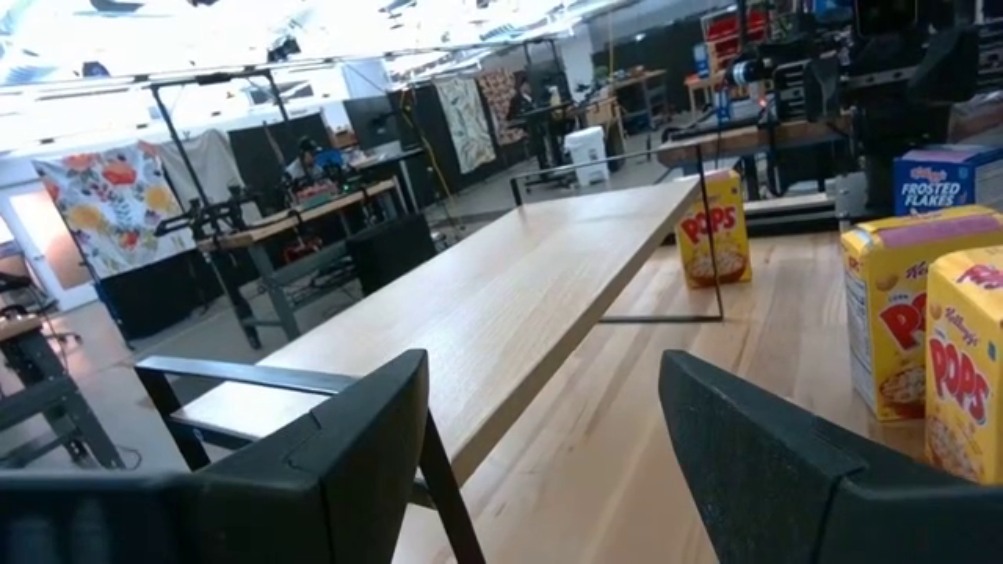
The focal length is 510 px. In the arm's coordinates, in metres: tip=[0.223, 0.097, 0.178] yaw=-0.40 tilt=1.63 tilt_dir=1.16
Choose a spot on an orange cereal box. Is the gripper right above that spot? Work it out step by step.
Orange cereal box: at (966, 273)
Going straight down, the gripper lands: below the picture
Offset right in the picture ~ 0.191 m
Offset up in the picture ~ 0.126 m
Picture right, in the arm's axes = (cos(yaw), sin(yaw)) = (cos(-0.40), sin(-0.40)) = (0.921, -0.389)
Picture up, in the arm's axes = (-sin(yaw), cos(yaw)) = (0.389, 0.921)
Move = offset right * picture right + offset up * picture up = 0.191 * (0.921, -0.389) + 0.126 * (0.389, 0.921) = (0.225, 0.042) m
Target = tip + move = (0.223, 0.097) + (0.225, 0.042) = (0.448, 0.139) m
Distance to move = sqrt(0.225**2 + 0.042**2) = 0.229 m
Lined up (within 0.02 m)? 0.229 >= 0.02, so no
